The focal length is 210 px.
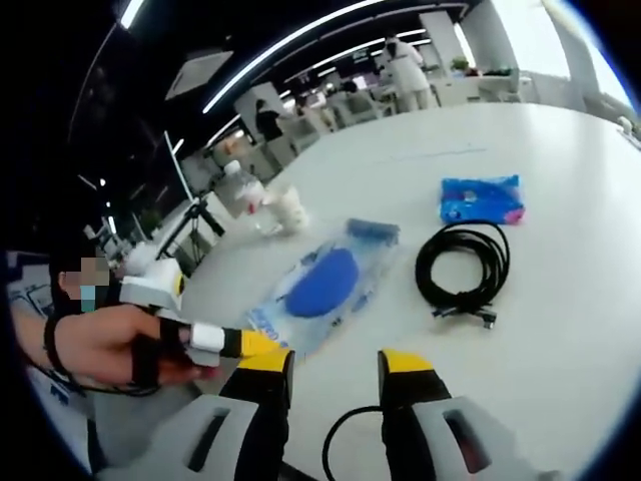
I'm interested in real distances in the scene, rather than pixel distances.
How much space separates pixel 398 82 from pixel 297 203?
2.576 metres

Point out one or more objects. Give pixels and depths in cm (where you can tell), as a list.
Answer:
- cable (463,266)
- packet (483,197): 23.4 cm
- bag (321,291): 25.6 cm

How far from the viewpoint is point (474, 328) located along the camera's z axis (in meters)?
0.149

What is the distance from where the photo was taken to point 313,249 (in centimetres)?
33.8

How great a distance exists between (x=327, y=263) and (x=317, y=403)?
0.178 meters

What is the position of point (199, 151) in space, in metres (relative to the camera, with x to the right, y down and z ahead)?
(-2.838, -2.157, 3.624)

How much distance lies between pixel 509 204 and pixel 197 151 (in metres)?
5.060

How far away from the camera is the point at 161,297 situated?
16.0 cm

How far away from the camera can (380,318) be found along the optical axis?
0.204 metres

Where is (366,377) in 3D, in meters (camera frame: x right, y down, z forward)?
(0.032, 0.114, 0.165)

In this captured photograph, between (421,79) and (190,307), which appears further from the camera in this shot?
(421,79)

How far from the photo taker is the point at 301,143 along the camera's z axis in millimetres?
2613

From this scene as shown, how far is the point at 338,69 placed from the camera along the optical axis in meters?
2.292

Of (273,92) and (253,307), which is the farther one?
(273,92)

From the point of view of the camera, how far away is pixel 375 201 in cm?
36.0

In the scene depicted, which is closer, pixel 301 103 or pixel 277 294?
pixel 277 294

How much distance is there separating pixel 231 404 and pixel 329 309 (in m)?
0.187

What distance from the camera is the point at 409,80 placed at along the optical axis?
5.716 ft
